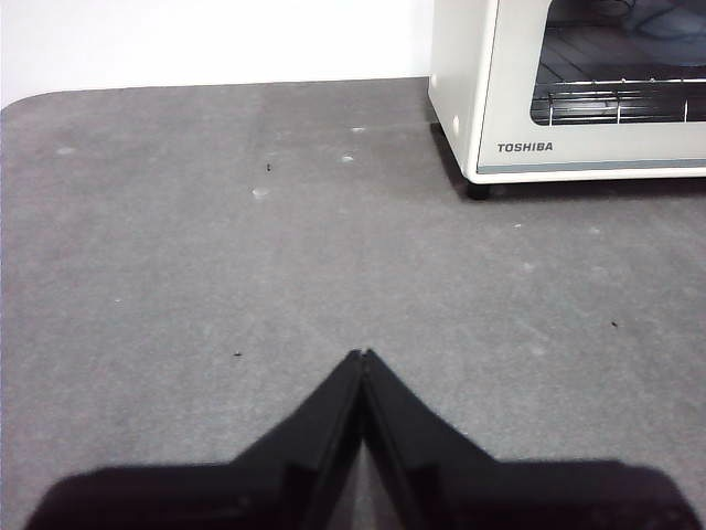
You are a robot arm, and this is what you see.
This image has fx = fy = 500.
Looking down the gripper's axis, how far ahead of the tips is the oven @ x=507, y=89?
10.3 in

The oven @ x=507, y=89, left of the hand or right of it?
right

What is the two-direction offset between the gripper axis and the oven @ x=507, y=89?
3.9 in right and 2.5 in up

